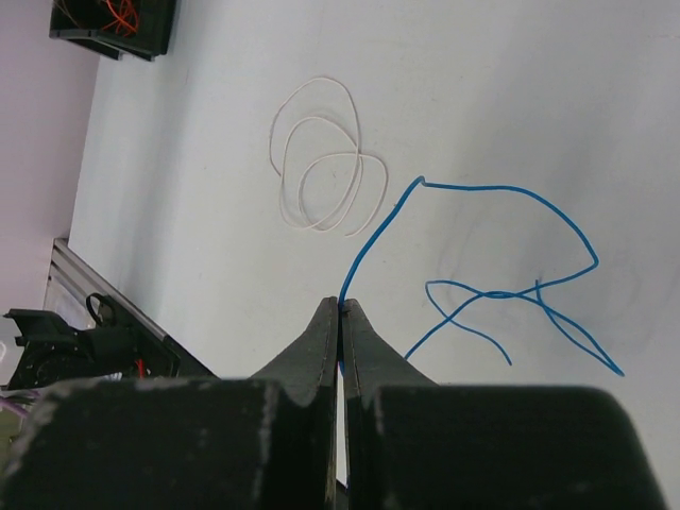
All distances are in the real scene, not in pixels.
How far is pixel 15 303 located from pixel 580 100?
878 millimetres

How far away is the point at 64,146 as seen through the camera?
685mm

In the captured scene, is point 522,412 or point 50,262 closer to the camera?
point 522,412

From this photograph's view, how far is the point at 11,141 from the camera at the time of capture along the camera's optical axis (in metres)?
0.630

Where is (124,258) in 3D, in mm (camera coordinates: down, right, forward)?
(1, -315, 592)

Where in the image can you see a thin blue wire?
(468, 189)

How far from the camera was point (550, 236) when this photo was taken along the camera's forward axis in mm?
272

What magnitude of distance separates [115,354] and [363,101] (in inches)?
16.89

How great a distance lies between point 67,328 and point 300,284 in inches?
11.75

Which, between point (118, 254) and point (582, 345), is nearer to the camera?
point (582, 345)

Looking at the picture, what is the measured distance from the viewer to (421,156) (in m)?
0.326

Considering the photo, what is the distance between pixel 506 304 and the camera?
28.8 cm

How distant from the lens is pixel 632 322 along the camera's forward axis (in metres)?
0.246

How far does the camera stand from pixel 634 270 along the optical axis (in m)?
0.245

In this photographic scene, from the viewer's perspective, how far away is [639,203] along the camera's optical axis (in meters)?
0.244

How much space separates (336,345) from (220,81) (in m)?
0.453

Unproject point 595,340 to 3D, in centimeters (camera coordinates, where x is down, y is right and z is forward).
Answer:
(5.2, 15.6, 25.7)

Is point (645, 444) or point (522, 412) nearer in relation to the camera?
point (522, 412)
